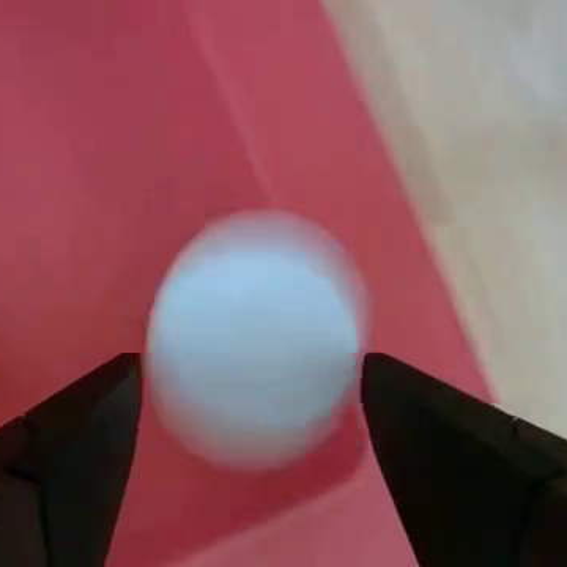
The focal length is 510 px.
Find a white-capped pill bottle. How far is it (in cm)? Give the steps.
Location: (251, 340)
Opposite edges: (148, 320), (359, 359)
Size in the image = √((359 − 148)² + (359 − 320)²) = 215 px
Real size ≈ 4.4 cm
Distance = focal length × real size / size in the image = 510 × 4.4 / 215 = 10.4 cm
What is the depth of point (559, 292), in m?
0.183
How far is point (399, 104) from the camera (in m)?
0.184
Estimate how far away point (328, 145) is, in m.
0.180
